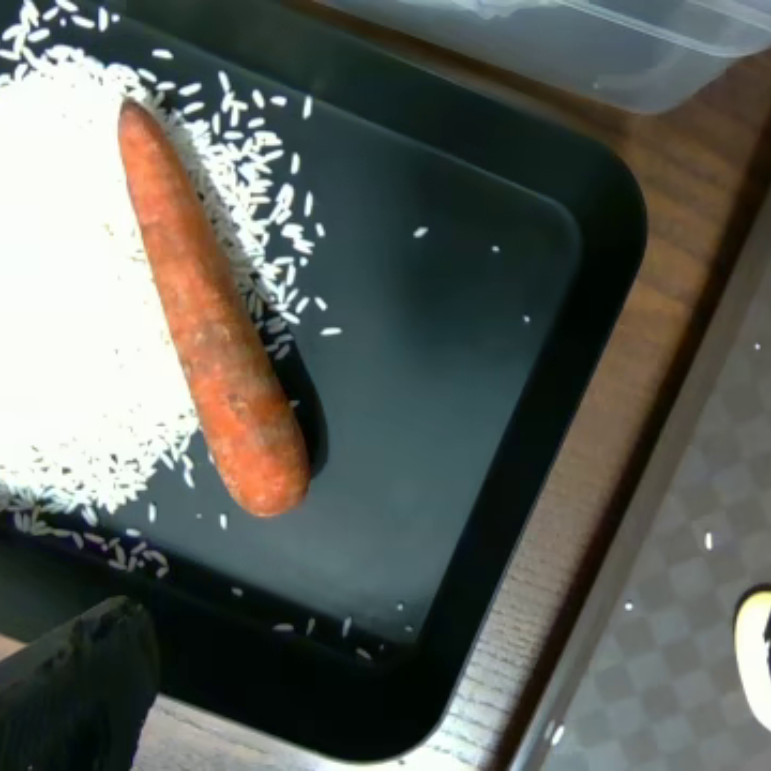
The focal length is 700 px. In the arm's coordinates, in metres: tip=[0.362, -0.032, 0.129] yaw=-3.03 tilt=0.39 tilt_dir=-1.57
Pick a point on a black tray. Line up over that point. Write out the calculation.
Black tray: pixel (448, 375)
Going straight down, the gripper lands at: (434, 462)
Error right in the picture ≈ 0.004 m
Error up in the picture ≈ 0.029 m
Picture right, in the arm's axes = (cos(yaw), sin(yaw)) = (cos(-3.03), sin(-3.03)) = (-0.994, -0.111)
Picture up, in the arm's axes = (-sin(yaw), cos(yaw)) = (0.111, -0.994)
Move = error right * picture right + error up * picture up = 0.004 * (-0.994, -0.111) + 0.029 * (0.111, -0.994) = (-0.001, -0.029) m
New position = tip + move = (0.362, -0.032) + (-0.001, -0.029) = (0.361, -0.061) m
Length of the move = sqrt((-0.001)^2 + (-0.029)^2) = 0.029 m
Lined up already (within 0.02 m)? 0.029 >= 0.02, so no
